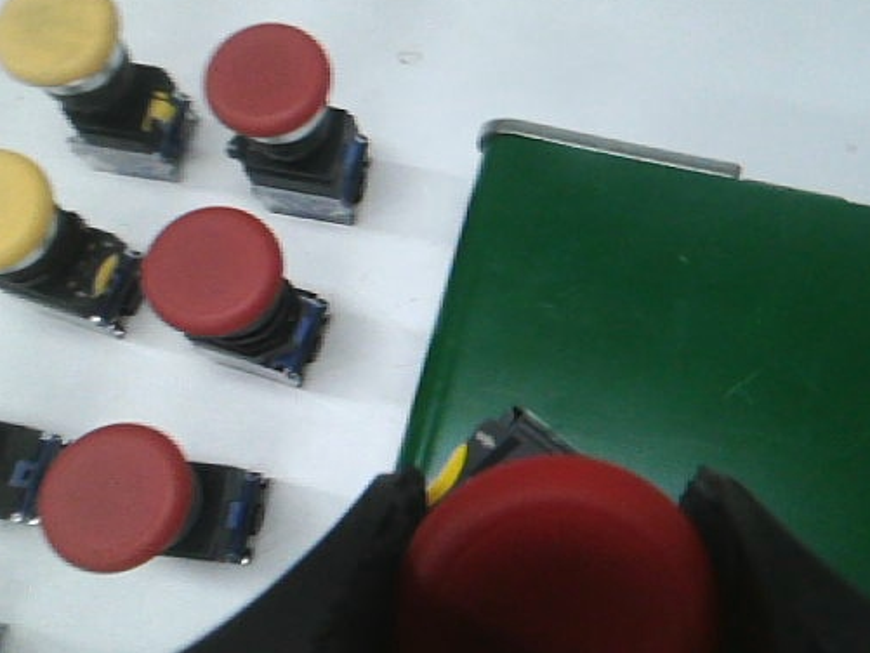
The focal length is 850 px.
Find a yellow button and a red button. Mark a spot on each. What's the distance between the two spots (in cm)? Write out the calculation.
Yellow button: at (25, 198), depth: about 24.4 cm
Red button: at (118, 488), depth: about 22.2 cm
Offset in the image plane: about 8.7 cm
Depth offset = 24.4 - 22.2 = 2.2 cm
Total distance = sqrt(offset in the image plane^2 + depth offset^2) = sqrt(8.7^2 + 2.2^2) = 9.0 cm
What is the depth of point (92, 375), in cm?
30.6
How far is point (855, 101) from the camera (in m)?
0.345
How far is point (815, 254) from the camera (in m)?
0.251
